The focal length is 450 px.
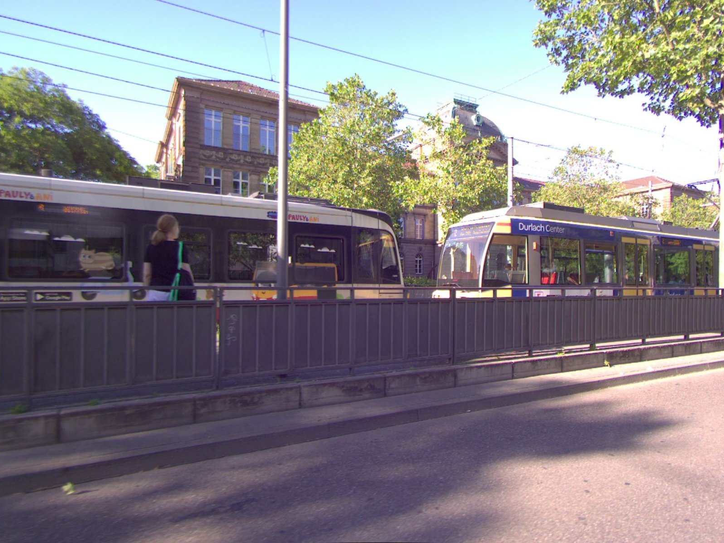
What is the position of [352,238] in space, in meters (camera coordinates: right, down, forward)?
(-0.24, -0.90, 12.58)

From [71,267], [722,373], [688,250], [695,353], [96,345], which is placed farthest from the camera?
[688,250]

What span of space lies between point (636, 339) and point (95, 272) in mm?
10858

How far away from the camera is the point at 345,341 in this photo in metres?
4.95

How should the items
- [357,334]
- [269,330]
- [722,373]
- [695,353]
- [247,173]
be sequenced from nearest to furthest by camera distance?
[269,330] < [357,334] < [722,373] < [695,353] < [247,173]

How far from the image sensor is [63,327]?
12.3 ft

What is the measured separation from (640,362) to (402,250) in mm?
7722

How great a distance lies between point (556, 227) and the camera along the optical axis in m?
12.0

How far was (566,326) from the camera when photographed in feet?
21.8

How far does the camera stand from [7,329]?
359 centimetres

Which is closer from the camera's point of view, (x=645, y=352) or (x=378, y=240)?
(x=645, y=352)

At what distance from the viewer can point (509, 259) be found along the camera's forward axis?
48.0ft

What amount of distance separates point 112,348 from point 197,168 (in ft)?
114

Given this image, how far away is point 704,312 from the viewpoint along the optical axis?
8704 mm

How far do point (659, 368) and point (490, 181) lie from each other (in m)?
14.3

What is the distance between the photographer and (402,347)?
5.17 m

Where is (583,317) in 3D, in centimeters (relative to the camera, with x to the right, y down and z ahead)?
(349, 69, 683)

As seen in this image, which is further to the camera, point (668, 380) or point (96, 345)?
point (668, 380)

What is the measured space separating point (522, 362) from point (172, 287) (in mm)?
4461

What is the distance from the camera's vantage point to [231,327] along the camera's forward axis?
4.34 m

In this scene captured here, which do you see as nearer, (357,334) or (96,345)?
(96,345)

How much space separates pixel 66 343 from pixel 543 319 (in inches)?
226

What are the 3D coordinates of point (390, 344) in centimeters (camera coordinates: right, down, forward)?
(34, 82, 522)
